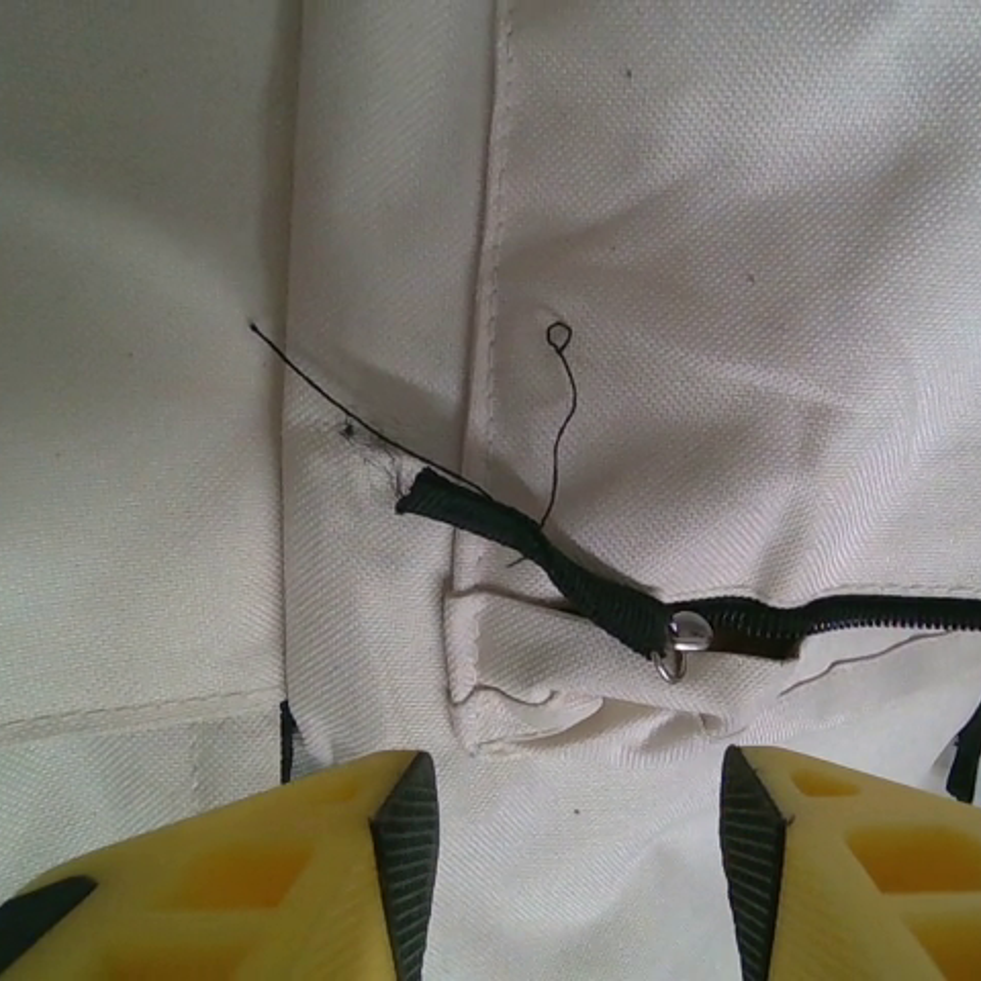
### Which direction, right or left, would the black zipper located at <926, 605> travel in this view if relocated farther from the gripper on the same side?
right

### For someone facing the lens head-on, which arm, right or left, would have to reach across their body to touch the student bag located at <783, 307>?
right

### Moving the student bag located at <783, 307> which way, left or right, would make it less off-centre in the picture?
left

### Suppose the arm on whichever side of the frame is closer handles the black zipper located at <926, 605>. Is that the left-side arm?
no

